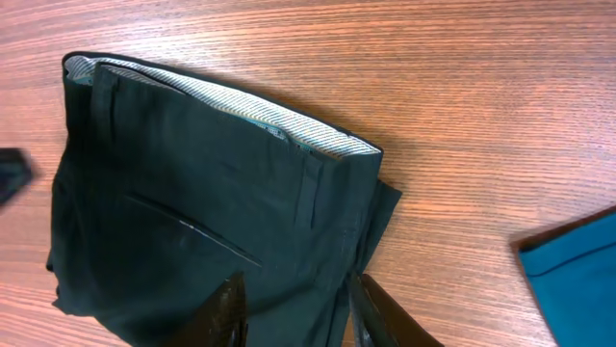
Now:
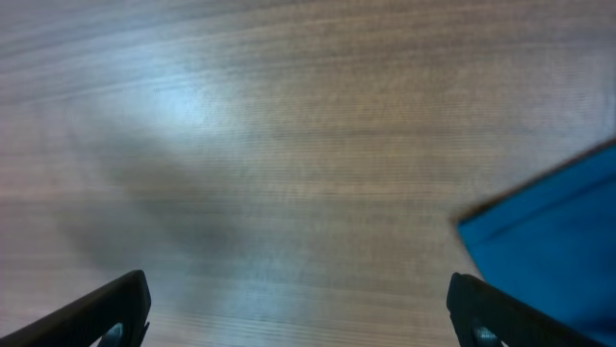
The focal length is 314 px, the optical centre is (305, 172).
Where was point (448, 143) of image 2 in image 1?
[515, 163]
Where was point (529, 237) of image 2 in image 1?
[598, 270]
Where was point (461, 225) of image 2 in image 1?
[523, 251]
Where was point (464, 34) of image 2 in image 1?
[547, 47]
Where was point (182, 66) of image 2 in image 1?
[227, 60]
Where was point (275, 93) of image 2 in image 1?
[329, 96]
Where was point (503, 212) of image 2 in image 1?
[571, 241]
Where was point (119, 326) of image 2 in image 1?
on the gripper
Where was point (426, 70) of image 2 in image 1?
[500, 84]
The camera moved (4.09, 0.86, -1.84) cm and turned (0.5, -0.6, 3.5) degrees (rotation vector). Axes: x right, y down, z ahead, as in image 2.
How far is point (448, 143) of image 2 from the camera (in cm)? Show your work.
Same point in image 1: (515, 163)
Lens distortion: small
Without the rotation = (515, 163) rotated by (-0.5, 0.6, -3.5) degrees = (519, 153)
Disparity in x = 519 - 448 = 71 px
Pixels from centre = 519 - 305 = 214 px
Depth = (focal length * move right - pixels from centre * move ahead) / disparity = (314 * 4.09 - 214 * (-1.84)) / 71 = (1284.26 - (-393.76)) / 71 = 1678.02 / 71 = 23.6 cm
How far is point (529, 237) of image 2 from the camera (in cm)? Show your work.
Same point in image 1: (598, 270)
Lens distortion: small
Without the rotation = (598, 270) rotated by (-0.5, 0.6, -3.5) degrees = (611, 256)
Disparity in x = 611 - 529 = 82 px
Pixels from centre = 611 - 305 = 306 px
Depth = (focal length * move right - pixels from centre * move ahead) / disparity = (314 * 4.09 - 306 * (-1.84)) / 82 = (1284.26 - (-563.04)) / 82 = 1847.3 / 82 = 22.5 cm
